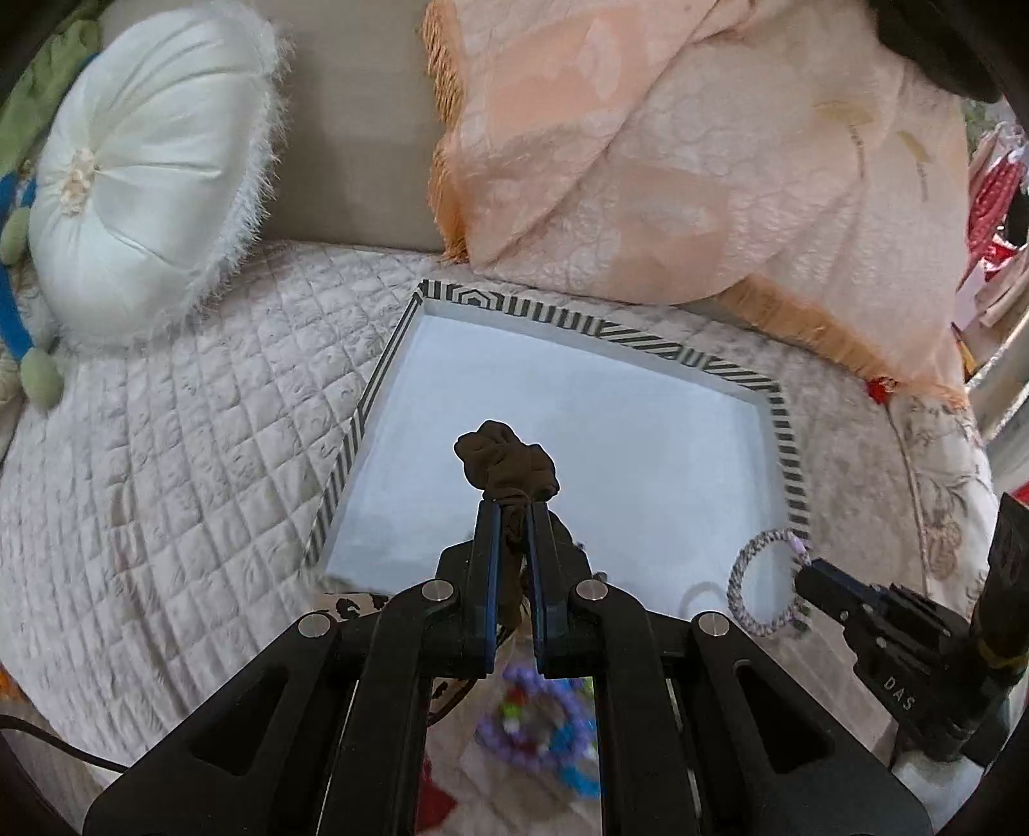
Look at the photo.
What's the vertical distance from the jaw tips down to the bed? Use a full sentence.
To bring its tips level with the bed, the hand must descend 11.3cm.
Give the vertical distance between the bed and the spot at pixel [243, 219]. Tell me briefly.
The spot at pixel [243, 219] is 9.0cm above the bed.
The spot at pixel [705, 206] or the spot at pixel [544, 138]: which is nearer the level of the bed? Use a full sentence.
Of the spot at pixel [705, 206] and the spot at pixel [544, 138], the spot at pixel [705, 206] is lower.
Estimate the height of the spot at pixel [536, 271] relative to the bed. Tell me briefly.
The spot at pixel [536, 271] is 1.6cm above the bed.
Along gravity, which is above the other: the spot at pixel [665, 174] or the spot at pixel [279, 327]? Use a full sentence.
Of the spot at pixel [665, 174] and the spot at pixel [279, 327], the spot at pixel [665, 174] is higher.
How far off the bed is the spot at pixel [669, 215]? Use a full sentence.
Measured up from the bed, the spot at pixel [669, 215] is at 10.4cm.
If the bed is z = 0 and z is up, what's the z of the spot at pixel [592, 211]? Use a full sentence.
Measured up from the bed, the spot at pixel [592, 211] is at 8.1cm.
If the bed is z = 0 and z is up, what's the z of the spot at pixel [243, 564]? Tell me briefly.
The spot at pixel [243, 564] is 0.0cm above the bed.
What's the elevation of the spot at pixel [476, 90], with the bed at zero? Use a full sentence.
Measured up from the bed, the spot at pixel [476, 90] is at 17.6cm.
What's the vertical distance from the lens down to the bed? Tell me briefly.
The lens's height over the bed is 24.1cm.
